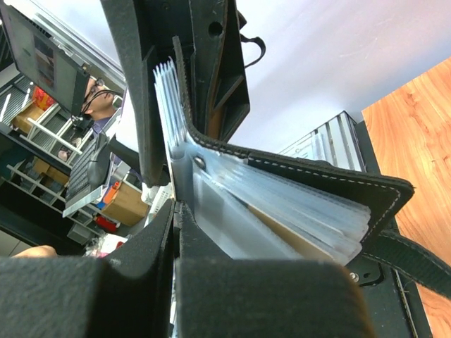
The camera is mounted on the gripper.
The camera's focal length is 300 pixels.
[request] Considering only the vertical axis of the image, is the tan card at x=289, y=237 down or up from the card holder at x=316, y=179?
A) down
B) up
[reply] A
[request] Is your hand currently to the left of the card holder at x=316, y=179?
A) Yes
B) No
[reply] A
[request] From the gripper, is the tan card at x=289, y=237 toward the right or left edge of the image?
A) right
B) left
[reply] A
